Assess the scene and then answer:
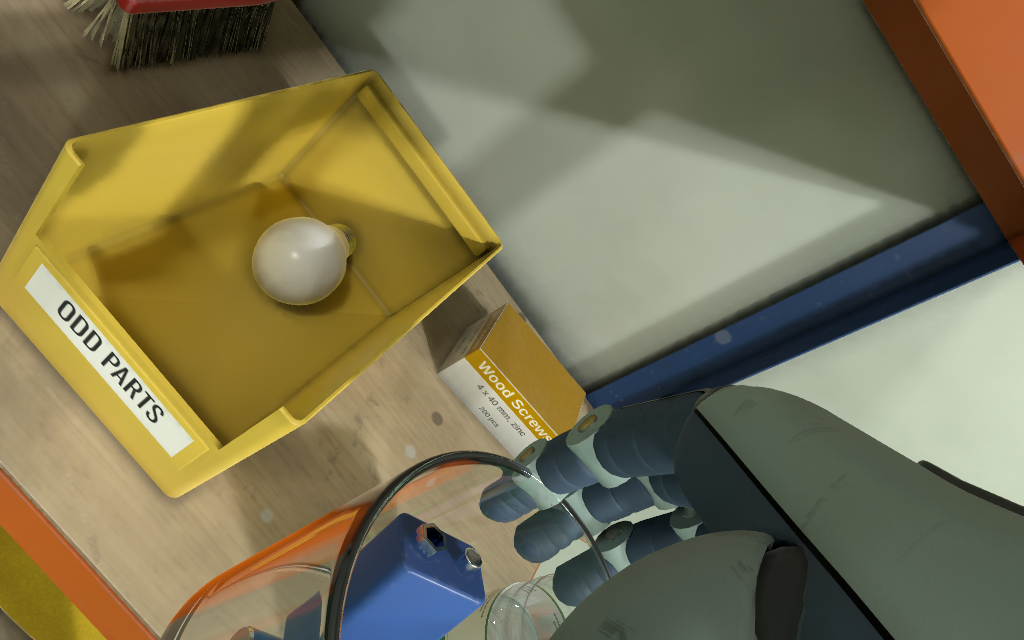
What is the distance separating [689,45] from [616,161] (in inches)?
4.42

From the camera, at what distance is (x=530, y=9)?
0.589 meters

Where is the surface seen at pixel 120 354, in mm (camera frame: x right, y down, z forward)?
(-182, 16, 321)

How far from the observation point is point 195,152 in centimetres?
37.5

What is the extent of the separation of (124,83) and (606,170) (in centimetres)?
38.3

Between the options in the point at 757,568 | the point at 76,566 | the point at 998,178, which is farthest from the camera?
the point at 998,178

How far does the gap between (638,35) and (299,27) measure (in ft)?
1.025

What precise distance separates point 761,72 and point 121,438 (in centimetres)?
50.9

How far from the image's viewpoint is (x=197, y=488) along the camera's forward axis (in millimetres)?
382

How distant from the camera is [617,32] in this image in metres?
0.571

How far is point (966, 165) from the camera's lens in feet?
1.656

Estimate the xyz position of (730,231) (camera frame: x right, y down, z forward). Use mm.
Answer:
(192, -78, 606)

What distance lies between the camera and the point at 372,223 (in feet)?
1.705

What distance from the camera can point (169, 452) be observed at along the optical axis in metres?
0.340

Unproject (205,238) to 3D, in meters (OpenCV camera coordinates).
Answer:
(-0.202, -0.054, 0.454)

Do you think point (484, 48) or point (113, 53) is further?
point (484, 48)

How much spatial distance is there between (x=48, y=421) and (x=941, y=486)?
1.265ft

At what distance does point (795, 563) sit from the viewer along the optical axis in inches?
2.94

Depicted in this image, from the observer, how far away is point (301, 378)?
0.461 meters

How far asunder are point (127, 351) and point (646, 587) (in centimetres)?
31.0

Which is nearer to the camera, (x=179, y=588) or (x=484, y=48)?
(x=179, y=588)

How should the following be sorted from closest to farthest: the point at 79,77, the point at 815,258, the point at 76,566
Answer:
1. the point at 76,566
2. the point at 79,77
3. the point at 815,258

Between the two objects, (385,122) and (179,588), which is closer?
(179,588)
